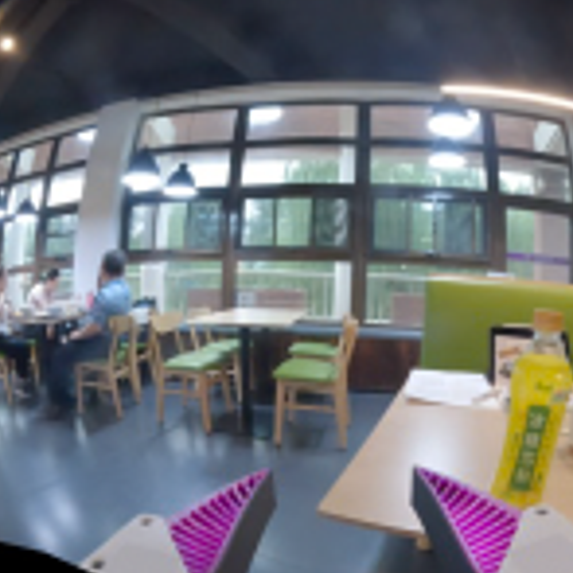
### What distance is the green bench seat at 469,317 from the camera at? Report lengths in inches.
54.3 in.

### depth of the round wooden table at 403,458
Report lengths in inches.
17.8 in or so.

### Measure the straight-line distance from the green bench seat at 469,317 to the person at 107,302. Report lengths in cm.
It's about 226.9 cm.

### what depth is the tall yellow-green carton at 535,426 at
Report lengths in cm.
Maybe 23.3 cm.

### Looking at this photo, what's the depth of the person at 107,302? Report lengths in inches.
About 86.3 in from the camera.

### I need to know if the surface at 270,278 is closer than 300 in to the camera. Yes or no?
Yes

